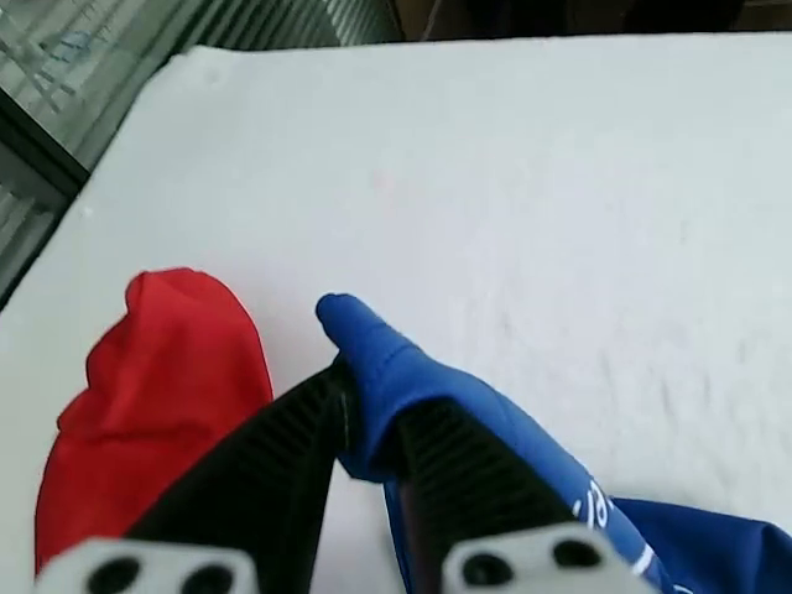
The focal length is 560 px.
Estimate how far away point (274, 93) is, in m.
0.56
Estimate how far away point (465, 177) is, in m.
0.43
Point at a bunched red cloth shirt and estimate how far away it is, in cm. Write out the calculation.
Position in the image: (150, 396)
Edge pixels: (41, 485), (240, 304)
Size in the image = √((240 − 41)² + (485 − 304)²) = 269 px
True size ≈ 16.9 cm
Depth = focal length × true size / size in the image = 560 × 16.9 / 269 = 35.2 cm
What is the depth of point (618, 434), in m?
0.31
